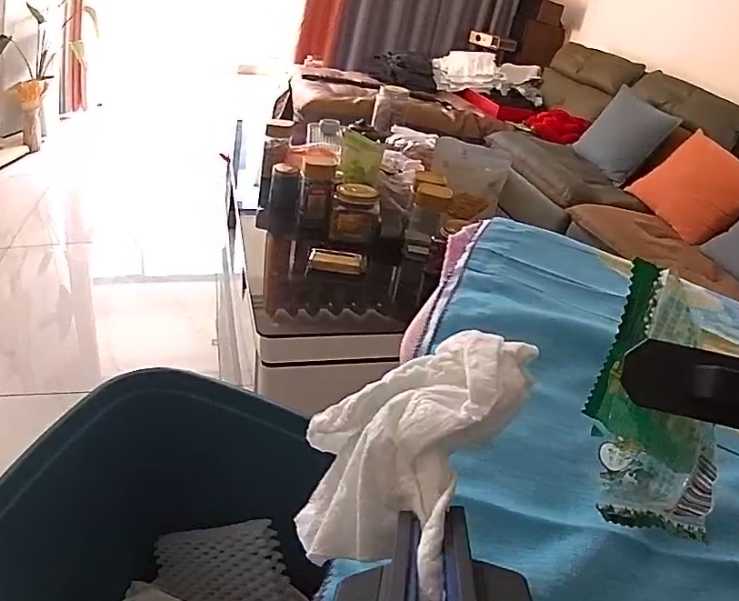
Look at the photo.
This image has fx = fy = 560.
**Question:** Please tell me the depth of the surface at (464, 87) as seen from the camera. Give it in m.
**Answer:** 2.731 meters

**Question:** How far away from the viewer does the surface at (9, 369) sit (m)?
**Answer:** 1.178 meters

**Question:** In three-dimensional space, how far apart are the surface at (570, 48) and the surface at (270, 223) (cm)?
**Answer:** 240.7 centimeters

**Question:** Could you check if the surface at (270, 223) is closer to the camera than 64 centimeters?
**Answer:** no

